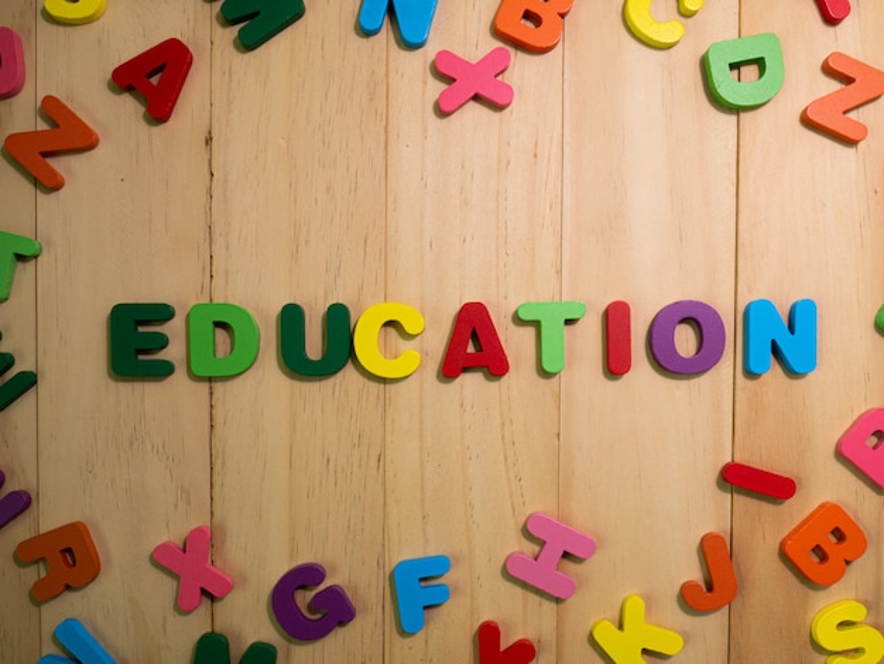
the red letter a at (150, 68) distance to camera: 37.8 cm.
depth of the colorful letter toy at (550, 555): 38.9 cm.
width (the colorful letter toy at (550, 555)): 2.9 cm.
